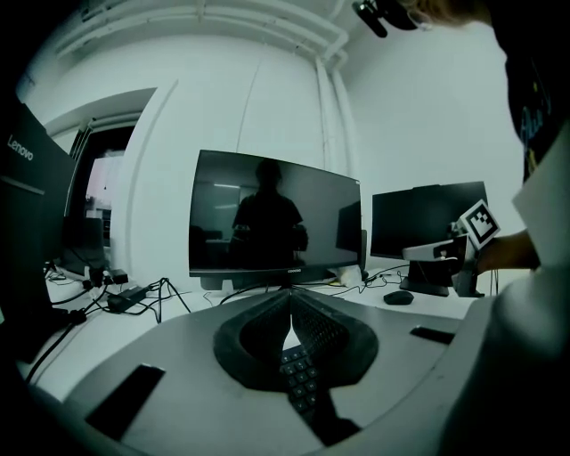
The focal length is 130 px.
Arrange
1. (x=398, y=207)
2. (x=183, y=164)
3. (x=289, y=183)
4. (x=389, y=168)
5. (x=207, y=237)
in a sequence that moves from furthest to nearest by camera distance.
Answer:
1. (x=389, y=168)
2. (x=398, y=207)
3. (x=183, y=164)
4. (x=289, y=183)
5. (x=207, y=237)

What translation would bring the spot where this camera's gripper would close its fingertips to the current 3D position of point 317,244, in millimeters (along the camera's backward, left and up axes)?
(-341, -94, -7)

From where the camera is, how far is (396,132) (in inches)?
28.67

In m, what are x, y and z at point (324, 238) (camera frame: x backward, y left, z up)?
(-0.462, -0.130, -0.040)

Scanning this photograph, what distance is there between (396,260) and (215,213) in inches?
38.36

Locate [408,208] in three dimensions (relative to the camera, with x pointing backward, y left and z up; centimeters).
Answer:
(-49.3, -55.4, 8.3)

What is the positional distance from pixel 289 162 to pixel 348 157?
0.657m

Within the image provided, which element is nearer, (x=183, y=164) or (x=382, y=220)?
(x=183, y=164)

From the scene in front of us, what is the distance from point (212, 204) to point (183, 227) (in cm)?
27.2

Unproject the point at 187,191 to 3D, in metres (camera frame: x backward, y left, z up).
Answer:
(-0.489, 0.430, 0.151)

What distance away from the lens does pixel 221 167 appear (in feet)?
1.141

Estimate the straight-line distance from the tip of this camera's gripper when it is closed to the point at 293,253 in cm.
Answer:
31.1

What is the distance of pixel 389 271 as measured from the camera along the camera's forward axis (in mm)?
682

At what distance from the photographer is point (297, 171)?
1.418 ft

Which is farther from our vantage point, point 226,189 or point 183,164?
point 183,164

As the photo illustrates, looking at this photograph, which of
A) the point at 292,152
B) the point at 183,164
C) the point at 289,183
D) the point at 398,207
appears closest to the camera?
the point at 289,183

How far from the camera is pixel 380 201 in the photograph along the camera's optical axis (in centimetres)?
60.6

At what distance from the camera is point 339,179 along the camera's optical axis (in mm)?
500

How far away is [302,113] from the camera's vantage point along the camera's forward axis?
0.749m

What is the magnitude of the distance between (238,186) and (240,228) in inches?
4.76

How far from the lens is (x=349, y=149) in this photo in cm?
83.1

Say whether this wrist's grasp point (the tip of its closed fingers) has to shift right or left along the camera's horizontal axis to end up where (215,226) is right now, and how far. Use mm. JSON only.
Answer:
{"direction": "left", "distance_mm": 204}

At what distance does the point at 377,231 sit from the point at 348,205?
0.253 metres

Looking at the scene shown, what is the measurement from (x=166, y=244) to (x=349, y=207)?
30.34 inches

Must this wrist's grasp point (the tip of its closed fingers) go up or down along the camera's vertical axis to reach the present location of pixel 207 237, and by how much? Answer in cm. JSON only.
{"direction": "up", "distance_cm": 2.5}

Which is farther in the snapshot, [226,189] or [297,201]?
[297,201]

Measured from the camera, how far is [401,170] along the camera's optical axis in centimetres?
74.2
